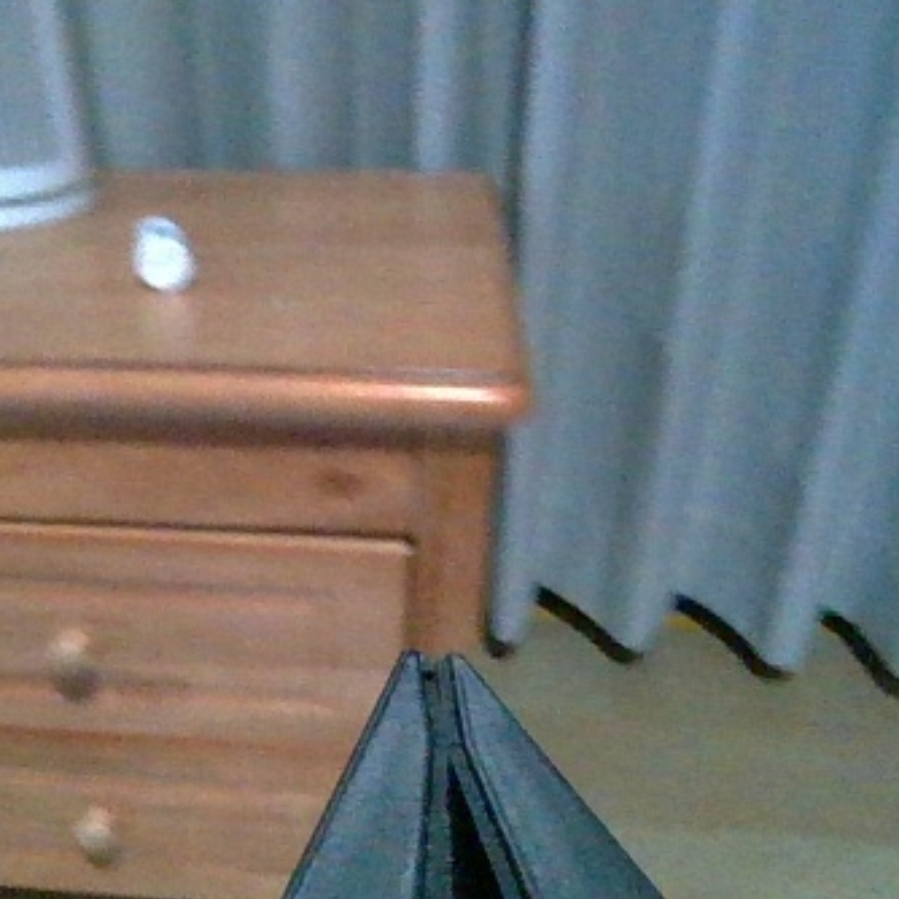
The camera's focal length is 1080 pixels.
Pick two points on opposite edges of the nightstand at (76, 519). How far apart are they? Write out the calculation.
True span ≈ 45.0 cm
Opposite edges: (38, 227), (126, 894)
Apparent span = √((126 - 38)² + (894 - 227)²) = 673 px
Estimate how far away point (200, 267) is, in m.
0.650
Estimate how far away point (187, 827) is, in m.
0.682
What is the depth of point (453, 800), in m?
0.082
